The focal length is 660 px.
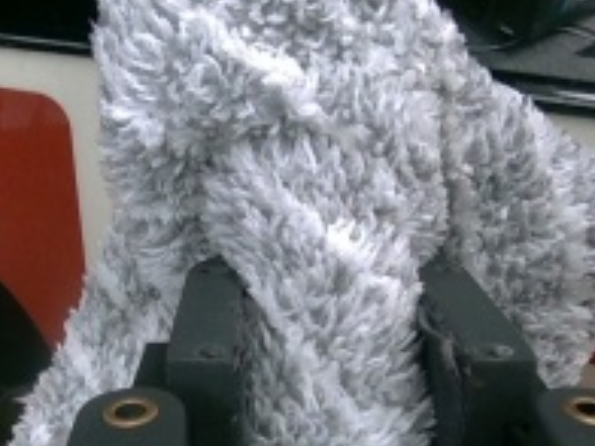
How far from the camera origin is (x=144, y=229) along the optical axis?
0.098 m

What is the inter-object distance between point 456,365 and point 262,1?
5.3 centimetres

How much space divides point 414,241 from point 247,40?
0.036m

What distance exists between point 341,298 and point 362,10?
0.128 ft

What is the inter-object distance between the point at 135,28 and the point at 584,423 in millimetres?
74

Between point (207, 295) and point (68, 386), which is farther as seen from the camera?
point (68, 386)

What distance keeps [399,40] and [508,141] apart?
22 mm

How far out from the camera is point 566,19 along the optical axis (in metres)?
1.634

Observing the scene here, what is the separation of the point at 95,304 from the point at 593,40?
5.794 feet

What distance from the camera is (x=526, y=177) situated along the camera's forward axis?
0.322ft

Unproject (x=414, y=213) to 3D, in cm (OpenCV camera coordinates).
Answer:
(1.6, -0.1, 9.3)

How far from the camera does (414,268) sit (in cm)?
9.2

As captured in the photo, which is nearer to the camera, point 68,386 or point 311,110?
point 311,110

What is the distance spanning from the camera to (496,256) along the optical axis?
0.337 feet

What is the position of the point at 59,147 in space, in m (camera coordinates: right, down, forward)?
(-0.053, -0.017, 0.145)

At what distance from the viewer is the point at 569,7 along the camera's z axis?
159.9cm

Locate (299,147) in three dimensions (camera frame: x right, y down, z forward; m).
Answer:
(0.000, -0.010, 0.091)

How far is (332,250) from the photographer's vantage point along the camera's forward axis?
8.8cm

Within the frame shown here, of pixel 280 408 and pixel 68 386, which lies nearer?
pixel 280 408

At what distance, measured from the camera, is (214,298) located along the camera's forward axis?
86mm

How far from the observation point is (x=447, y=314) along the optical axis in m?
0.083
